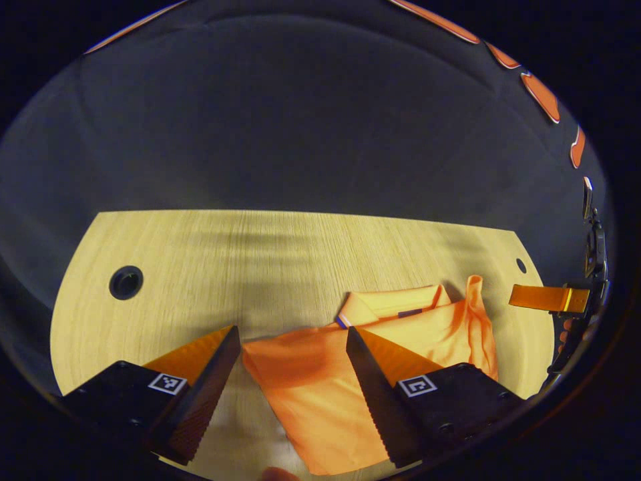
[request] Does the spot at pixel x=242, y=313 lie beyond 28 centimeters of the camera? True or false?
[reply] False.
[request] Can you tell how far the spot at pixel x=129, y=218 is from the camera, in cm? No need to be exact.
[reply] 24 centimeters.
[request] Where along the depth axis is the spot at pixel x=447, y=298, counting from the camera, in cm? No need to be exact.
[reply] 26 centimeters.
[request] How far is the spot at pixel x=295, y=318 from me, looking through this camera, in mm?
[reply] 215 millimeters.
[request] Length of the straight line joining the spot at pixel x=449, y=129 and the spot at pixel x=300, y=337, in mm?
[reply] 325 millimeters.
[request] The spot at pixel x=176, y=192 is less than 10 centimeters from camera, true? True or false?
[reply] False.
